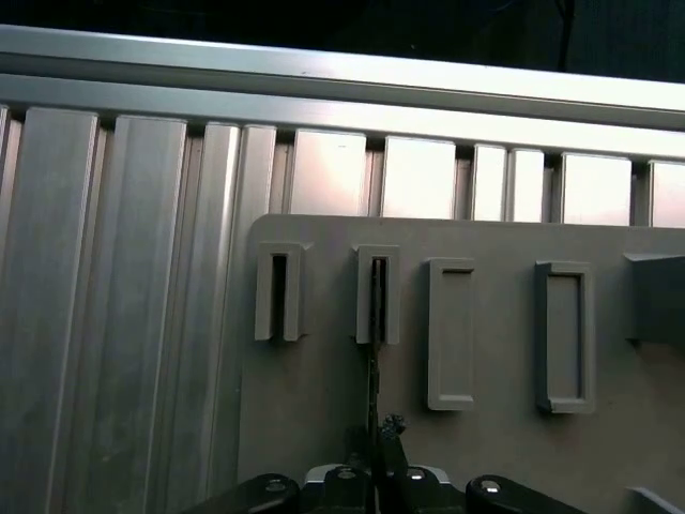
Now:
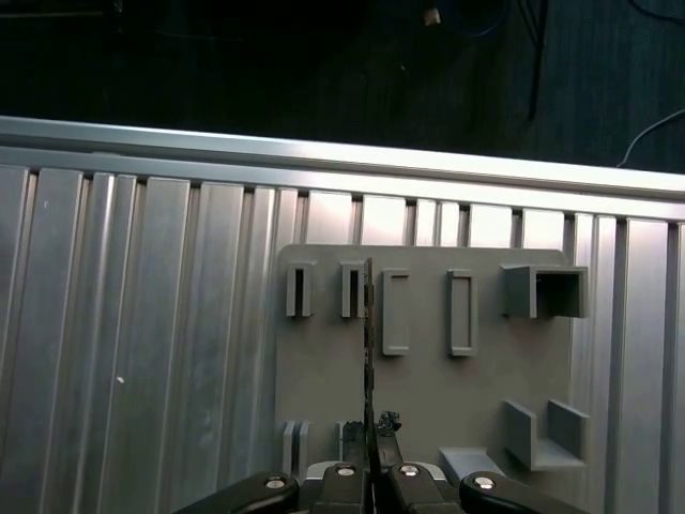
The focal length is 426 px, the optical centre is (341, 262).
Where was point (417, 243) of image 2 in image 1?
[479, 216]
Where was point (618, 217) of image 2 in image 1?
out of view
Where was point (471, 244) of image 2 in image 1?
[565, 219]
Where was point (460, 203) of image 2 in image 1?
[546, 151]
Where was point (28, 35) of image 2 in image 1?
out of view
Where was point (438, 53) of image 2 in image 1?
[453, 30]
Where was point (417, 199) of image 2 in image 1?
[476, 144]
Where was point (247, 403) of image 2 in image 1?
[188, 488]
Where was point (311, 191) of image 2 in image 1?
[301, 129]
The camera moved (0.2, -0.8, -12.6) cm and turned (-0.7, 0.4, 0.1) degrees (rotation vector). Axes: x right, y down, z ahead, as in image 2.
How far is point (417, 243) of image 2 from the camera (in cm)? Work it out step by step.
Match in image 1: (479, 216)
Lens distortion: small
With the camera's turn undone = (479, 216) rotated by (0.7, -0.4, -0.1) degrees = (476, 211)
Shift in x = 476 - 417 = 59 px
Pixels from centre = 476 - 341 = 135 px
Depth = (focal length · move right - pixels from centre · move ahead) / shift = (426 · 0.2 - 135 · (-12.6)) / 59 = (85.2 - (-1701)) / 59 = 1786.2 / 59 = 30.3 cm
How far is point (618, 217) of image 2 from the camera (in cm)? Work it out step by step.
Match in image 1: out of view, so can't triangulate
Depth by eye ≈ 31.7 cm
